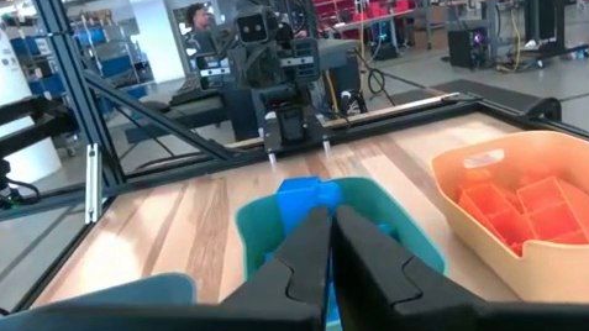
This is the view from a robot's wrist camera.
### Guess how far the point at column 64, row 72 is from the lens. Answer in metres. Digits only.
0.690

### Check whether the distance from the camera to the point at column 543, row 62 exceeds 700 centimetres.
no

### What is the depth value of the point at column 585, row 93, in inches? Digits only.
123.2

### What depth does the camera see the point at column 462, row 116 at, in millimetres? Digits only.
785

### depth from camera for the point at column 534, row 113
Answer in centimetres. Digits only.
63.9

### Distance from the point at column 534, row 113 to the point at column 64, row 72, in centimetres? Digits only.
79.9

